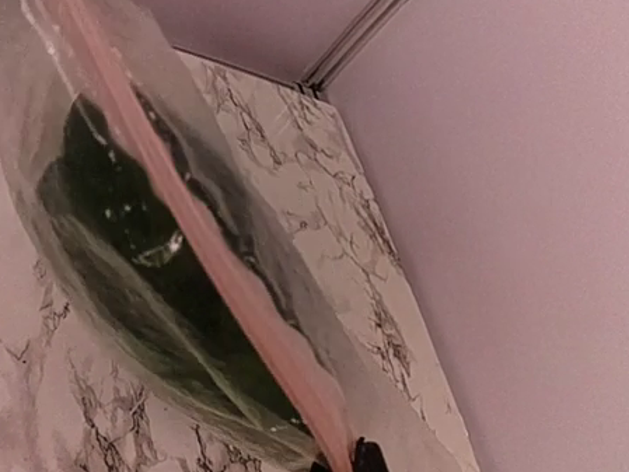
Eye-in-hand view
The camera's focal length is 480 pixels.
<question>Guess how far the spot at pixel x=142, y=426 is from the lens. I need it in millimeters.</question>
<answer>304 mm</answer>
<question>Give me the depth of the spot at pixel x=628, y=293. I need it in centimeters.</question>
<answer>41.0 cm</answer>
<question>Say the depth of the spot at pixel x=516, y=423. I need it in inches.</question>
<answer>18.9 in</answer>
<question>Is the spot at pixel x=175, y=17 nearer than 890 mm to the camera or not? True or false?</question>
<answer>true</answer>
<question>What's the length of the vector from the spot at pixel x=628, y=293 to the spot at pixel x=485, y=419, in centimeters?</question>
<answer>21.6 cm</answer>
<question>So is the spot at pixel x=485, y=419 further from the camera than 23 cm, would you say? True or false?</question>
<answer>true</answer>
